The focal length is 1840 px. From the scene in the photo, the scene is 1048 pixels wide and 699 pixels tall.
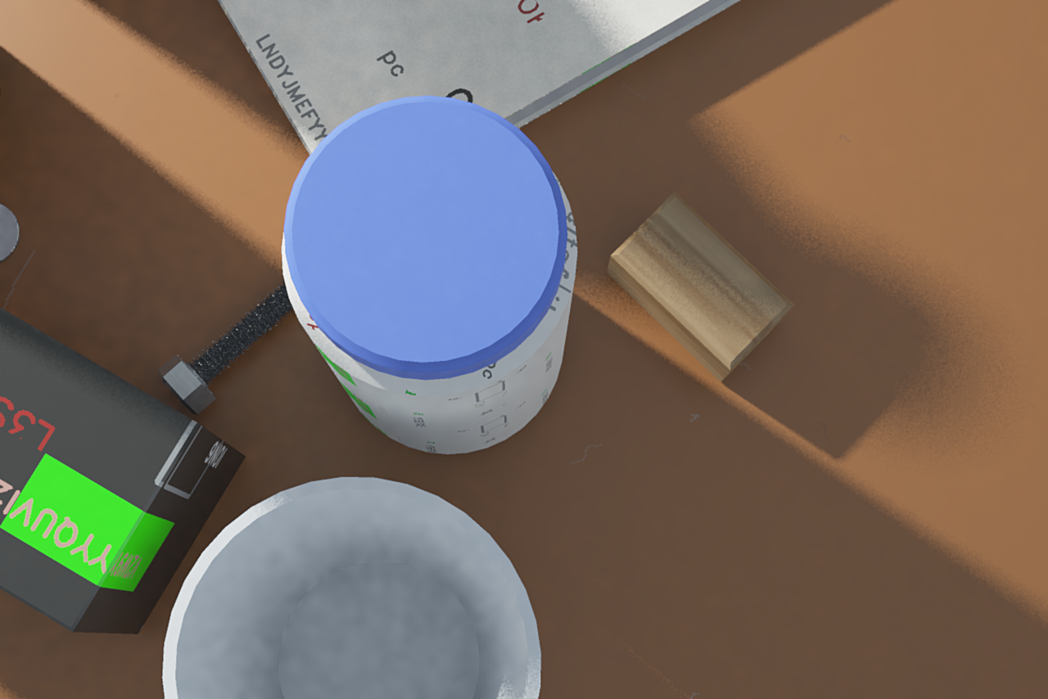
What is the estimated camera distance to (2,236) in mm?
554

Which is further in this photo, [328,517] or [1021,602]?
[1021,602]

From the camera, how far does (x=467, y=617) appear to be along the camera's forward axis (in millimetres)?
535

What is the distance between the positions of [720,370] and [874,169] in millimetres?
82

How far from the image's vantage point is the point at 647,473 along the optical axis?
54.5 cm

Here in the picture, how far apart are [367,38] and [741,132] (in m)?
0.117

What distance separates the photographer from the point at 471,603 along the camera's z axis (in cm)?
51.9

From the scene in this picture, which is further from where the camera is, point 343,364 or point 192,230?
point 192,230

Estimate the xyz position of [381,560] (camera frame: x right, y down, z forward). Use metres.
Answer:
(-0.041, 0.061, 0.535)

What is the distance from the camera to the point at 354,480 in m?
0.453

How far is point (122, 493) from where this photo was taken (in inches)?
18.20

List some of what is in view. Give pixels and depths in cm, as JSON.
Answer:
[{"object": "bolt", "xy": [222, 353], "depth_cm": 53.9}]

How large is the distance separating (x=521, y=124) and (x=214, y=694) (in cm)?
19.7

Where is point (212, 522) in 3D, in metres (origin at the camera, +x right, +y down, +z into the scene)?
(-0.092, 0.051, 0.543)

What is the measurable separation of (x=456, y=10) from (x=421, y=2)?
0.035ft

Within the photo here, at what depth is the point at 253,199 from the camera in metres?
0.558

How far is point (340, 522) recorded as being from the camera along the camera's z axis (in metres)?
0.485

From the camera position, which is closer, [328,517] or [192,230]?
[328,517]
